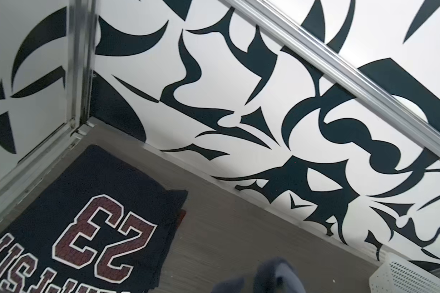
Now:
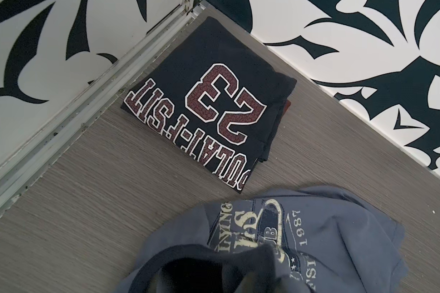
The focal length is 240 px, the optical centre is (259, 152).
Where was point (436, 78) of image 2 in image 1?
[309, 169]
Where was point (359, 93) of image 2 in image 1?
[255, 184]
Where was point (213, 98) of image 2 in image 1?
[90, 236]
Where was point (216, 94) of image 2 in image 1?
[94, 231]
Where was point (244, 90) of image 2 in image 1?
[131, 215]
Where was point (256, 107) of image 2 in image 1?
[145, 229]
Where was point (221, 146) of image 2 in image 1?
[98, 291]
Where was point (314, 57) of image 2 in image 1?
[209, 159]
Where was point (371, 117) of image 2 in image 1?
[270, 201]
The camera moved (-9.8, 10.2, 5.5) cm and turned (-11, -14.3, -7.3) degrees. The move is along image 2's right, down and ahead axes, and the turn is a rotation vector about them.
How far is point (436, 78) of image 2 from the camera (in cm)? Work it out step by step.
In image 1: (309, 169)
Lens distortion: small, but non-square pixels can throw off triangulation
Estimated depth ≈ 51.1 cm
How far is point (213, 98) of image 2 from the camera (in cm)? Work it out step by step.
In image 1: (90, 236)
Lens distortion: small, but non-square pixels can throw off triangulation
Estimated depth ≈ 40.6 cm
